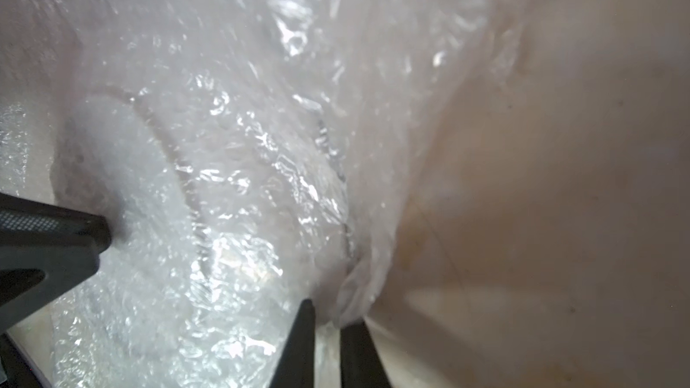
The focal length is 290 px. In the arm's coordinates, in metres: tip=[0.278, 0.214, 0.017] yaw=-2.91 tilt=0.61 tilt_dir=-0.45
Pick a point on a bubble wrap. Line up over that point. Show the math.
Bubble wrap: at (194, 68)
Where the gripper would land: (330, 308)
Error right in the image ~ -0.042 m
Error up in the image ~ 0.077 m
Image right, in the arm's axes = (cos(yaw), sin(yaw)) = (cos(-2.91), sin(-2.91)) = (-0.973, -0.230)
Image up, in the arm's axes = (-sin(yaw), cos(yaw)) = (0.230, -0.973)
Move = error right * image right + error up * image up = -0.042 * (-0.973, -0.230) + 0.077 * (0.230, -0.973) = (0.059, -0.065) m
New position = tip + move = (0.278, 0.214) + (0.059, -0.065) = (0.337, 0.149) m
Distance to move = sqrt(0.059**2 + (-0.065)**2) = 0.088 m
Already lined up (within 0.02 m)? 0.088 >= 0.02, so no
